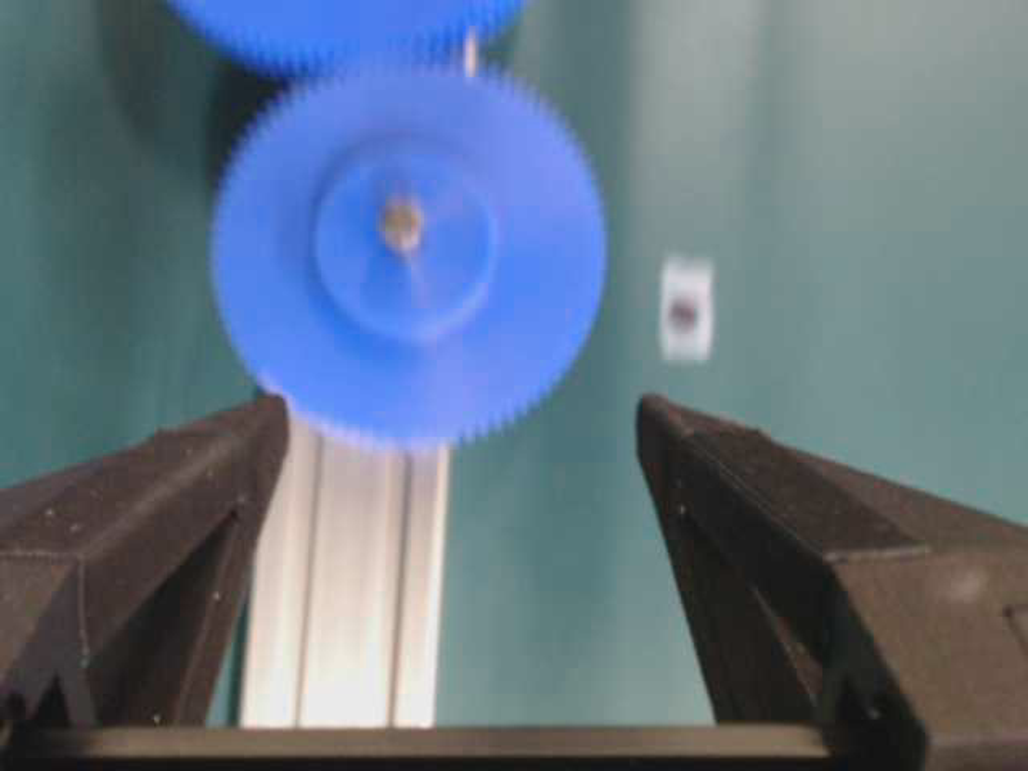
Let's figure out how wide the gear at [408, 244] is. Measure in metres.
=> 0.120 meters
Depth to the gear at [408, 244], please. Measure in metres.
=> 0.286 meters
